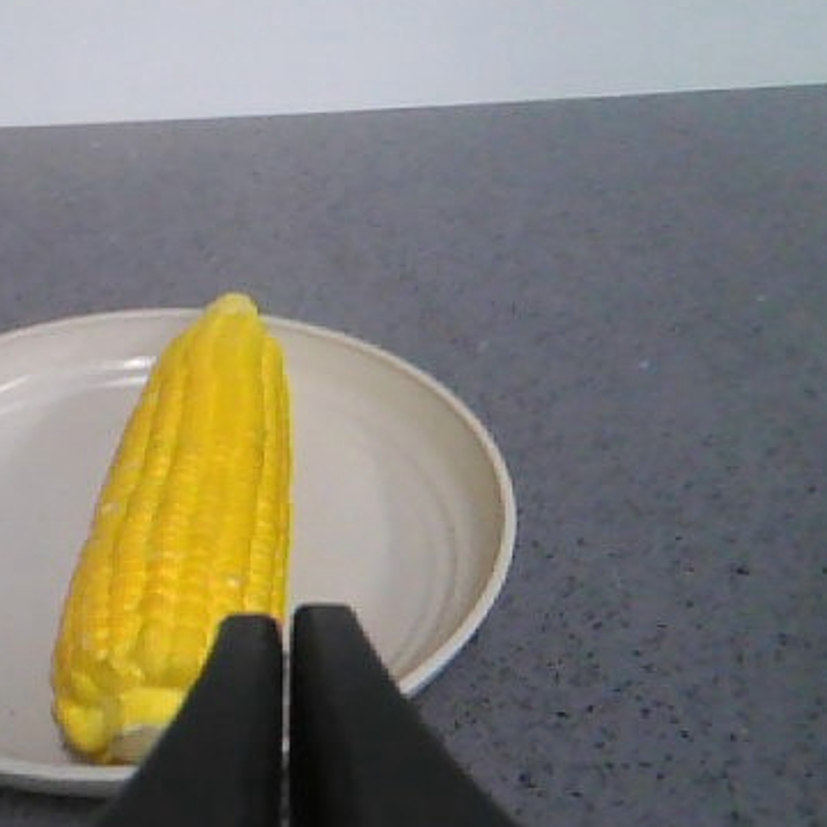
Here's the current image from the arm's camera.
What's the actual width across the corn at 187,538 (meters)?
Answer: ~0.049 m.
